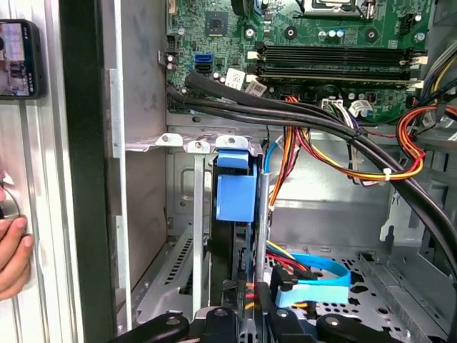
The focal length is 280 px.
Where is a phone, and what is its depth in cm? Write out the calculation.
Pixel: (21, 67)
Opposite edges: (22, 19), (22, 98)
Apparent size = 98 - 19 = 79 px
Actual size ≈ 7.9 cm
Distance = focal length * actual size / apparent size = 280 * 7.9 / 79 = 28.0 cm
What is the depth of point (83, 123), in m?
0.138
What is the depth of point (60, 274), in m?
0.358
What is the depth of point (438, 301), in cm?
22.6
